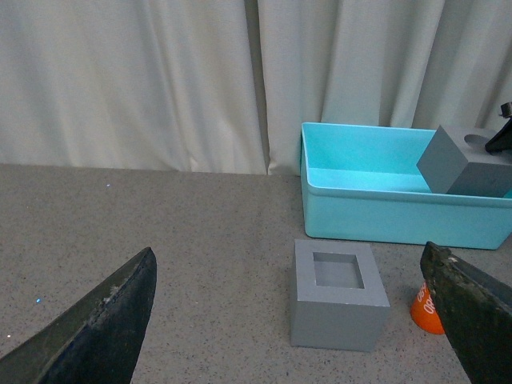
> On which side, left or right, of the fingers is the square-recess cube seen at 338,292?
right
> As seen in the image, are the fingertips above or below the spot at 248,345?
Above.
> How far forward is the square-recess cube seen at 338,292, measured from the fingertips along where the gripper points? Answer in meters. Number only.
0.152
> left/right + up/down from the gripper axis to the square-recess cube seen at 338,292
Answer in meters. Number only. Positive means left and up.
-0.074, -0.178
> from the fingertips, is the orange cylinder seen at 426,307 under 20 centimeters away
No.
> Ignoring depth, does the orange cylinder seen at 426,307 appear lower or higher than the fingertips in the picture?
Lower.
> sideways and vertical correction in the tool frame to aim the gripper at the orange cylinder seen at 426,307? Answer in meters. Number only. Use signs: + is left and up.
-0.188, -0.227
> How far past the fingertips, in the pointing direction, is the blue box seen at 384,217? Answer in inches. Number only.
12.1
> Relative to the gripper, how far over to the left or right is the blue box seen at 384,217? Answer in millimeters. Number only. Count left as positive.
-179
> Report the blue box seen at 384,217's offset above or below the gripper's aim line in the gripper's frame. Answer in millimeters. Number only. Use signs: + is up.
-191
